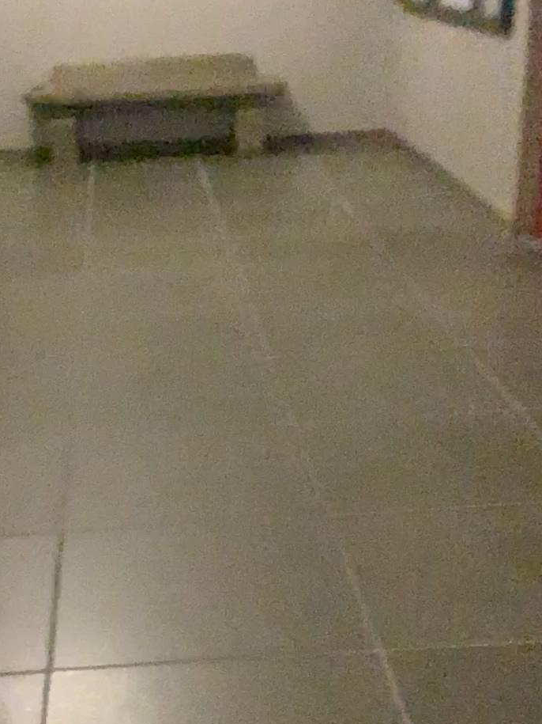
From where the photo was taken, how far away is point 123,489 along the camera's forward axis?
3384 mm

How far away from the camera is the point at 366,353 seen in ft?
14.7

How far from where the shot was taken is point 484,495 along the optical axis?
3.31 m

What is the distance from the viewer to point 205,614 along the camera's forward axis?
2725 mm

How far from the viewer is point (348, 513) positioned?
3.22 meters

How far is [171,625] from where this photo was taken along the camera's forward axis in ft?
8.78

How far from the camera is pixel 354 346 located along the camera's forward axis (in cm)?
454
